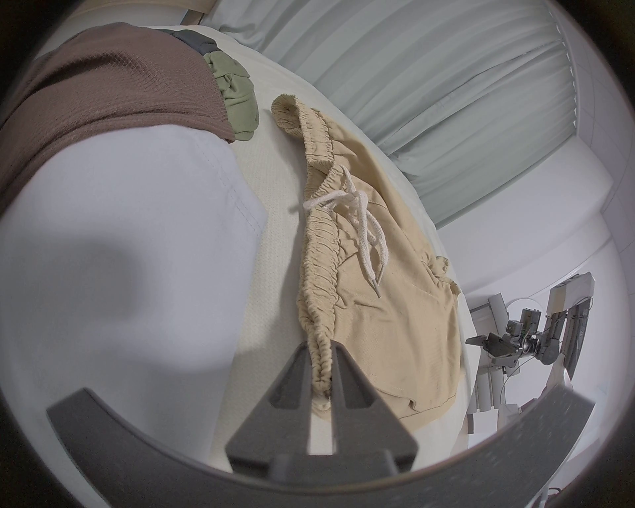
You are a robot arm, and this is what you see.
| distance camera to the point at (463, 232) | 164 centimeters |
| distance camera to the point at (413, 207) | 64 centimeters |
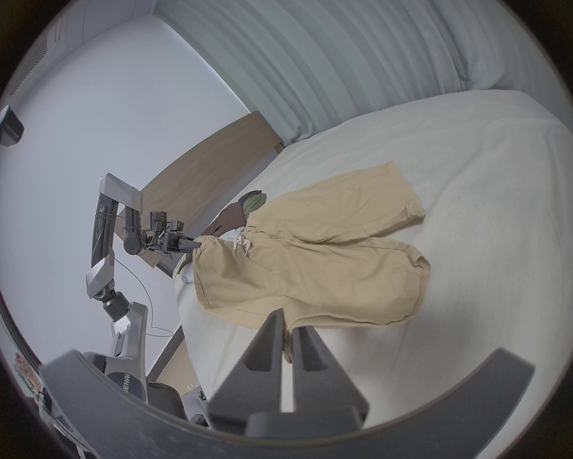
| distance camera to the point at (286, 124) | 121 centimeters |
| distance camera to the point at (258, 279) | 29 centimeters |
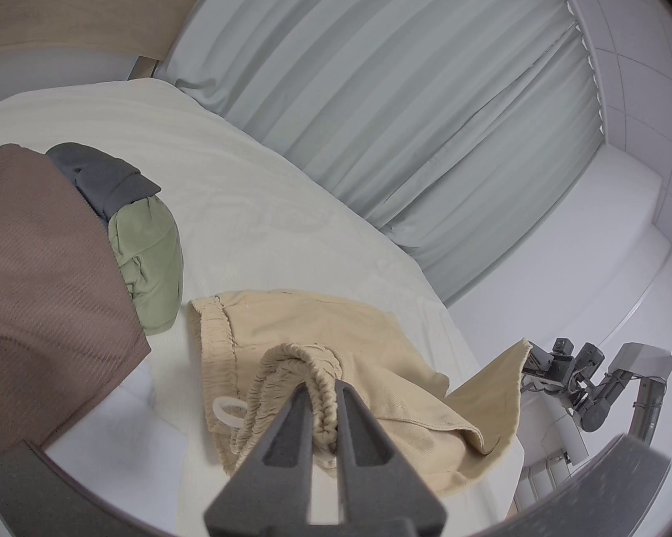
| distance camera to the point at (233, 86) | 73 centimeters |
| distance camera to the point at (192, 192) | 30 centimeters |
